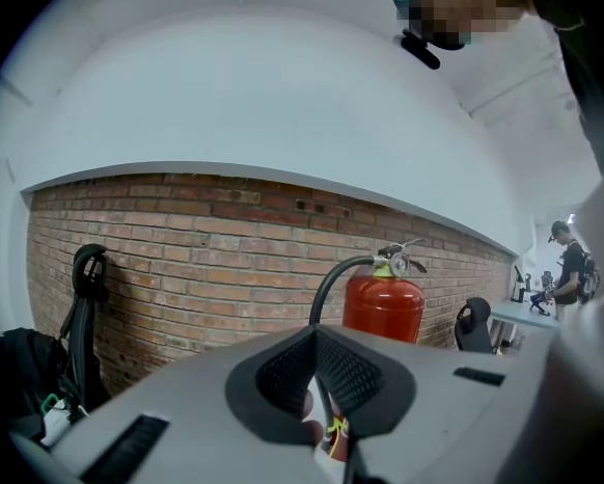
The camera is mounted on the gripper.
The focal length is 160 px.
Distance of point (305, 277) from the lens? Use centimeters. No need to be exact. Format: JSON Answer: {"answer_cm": 58}
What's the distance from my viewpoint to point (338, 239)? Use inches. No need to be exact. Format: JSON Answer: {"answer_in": 24}
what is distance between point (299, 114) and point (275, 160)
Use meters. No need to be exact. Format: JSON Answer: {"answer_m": 0.20}
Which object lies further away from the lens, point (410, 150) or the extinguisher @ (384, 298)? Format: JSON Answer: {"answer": "point (410, 150)"}
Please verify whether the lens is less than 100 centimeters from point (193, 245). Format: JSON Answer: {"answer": true}
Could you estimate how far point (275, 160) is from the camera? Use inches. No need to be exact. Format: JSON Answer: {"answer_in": 17}
